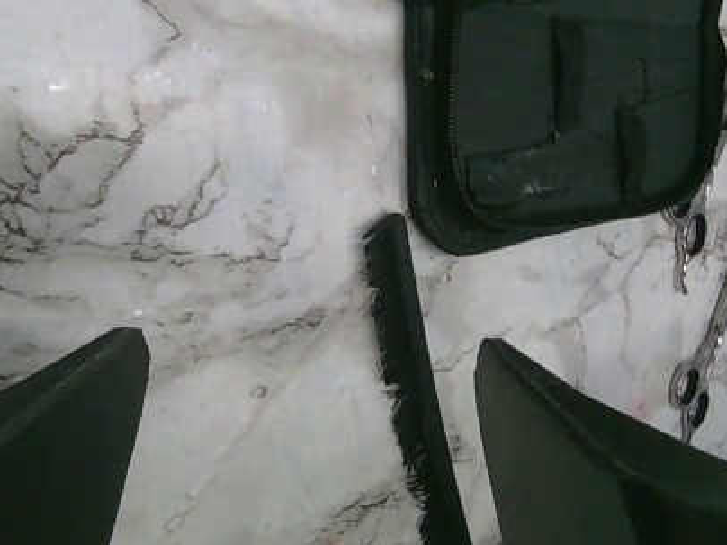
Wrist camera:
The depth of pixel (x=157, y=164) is 0.180 m.
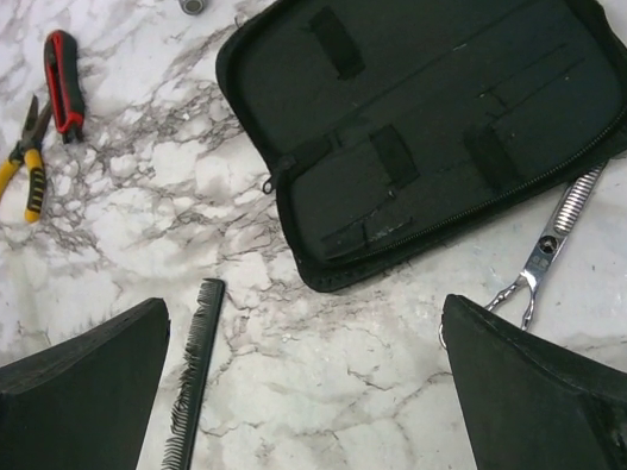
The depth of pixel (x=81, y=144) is 0.479 m.
